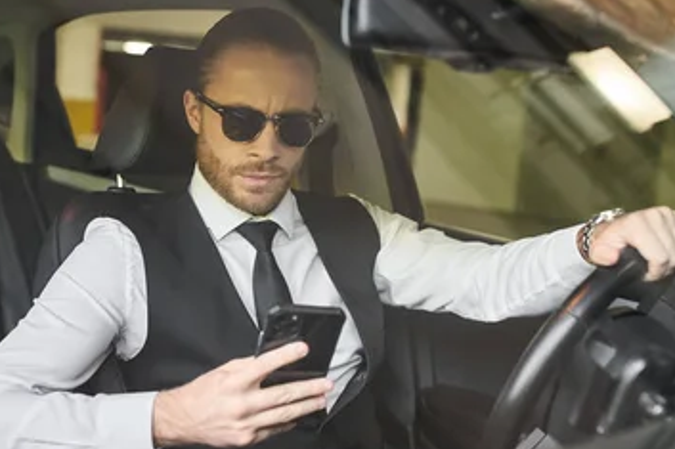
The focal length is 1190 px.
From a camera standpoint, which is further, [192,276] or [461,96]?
[461,96]

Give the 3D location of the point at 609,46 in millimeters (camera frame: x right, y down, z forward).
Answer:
(252, -165, 1099)

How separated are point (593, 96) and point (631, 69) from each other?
0.08m

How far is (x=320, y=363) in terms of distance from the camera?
840 mm

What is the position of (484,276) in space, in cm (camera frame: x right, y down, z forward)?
(12, 4, 94)

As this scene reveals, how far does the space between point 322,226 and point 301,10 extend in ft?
0.57

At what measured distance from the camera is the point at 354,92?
0.93m

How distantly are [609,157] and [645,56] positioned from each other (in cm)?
19

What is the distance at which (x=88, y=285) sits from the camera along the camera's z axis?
83cm

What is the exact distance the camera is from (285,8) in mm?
913

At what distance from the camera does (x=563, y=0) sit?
1126 mm

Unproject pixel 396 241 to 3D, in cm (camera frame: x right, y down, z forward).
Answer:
(5, 1, 93)

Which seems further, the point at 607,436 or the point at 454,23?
the point at 454,23

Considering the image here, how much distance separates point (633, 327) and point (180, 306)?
361mm

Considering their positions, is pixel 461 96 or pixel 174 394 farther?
pixel 461 96

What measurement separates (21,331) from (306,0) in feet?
1.11

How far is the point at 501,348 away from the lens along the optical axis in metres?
0.93

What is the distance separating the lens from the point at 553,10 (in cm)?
111

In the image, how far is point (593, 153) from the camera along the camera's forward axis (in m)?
0.97

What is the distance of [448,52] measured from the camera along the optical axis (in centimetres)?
101

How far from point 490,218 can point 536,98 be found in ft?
0.41
